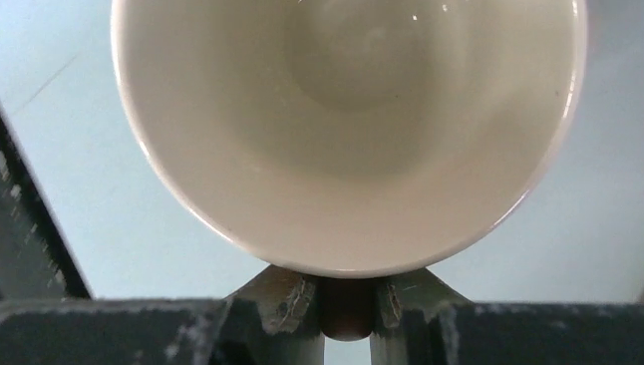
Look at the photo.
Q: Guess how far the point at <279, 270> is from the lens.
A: 0.095 m.
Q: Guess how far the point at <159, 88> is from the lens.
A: 0.083 m.
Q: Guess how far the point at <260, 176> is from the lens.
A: 0.098 m.
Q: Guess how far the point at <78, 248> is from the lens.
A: 0.358 m.
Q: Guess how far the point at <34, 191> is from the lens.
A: 0.359 m.
